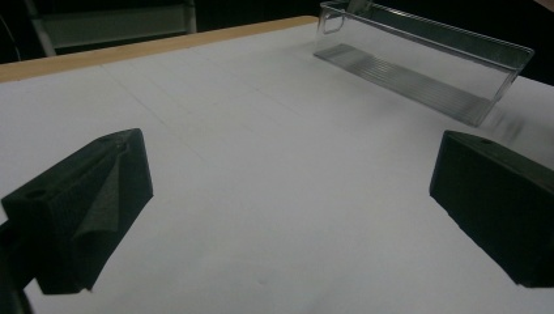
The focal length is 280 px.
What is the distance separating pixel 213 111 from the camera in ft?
0.973

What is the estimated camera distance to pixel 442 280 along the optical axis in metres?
0.179

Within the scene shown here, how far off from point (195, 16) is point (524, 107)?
69.64 inches

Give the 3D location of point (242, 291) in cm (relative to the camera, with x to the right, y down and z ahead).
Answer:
(-2.0, 7.6, 16.0)

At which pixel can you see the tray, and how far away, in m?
(423,64), 0.360 m

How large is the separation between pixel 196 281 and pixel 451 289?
15.5 cm

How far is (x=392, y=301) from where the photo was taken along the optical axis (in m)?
0.165

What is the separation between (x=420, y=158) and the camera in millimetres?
276

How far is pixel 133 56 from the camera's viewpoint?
0.415 meters

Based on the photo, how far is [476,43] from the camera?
341 millimetres

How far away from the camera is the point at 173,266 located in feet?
0.548

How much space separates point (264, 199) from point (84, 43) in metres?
1.702

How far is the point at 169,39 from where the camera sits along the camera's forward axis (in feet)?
1.560

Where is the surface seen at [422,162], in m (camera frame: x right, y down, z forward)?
(0.139, 0.005, 0.271)

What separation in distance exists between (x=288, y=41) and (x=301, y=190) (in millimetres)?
352

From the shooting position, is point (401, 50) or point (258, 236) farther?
point (401, 50)

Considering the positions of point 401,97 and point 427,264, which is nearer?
point 427,264

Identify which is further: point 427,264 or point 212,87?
point 212,87
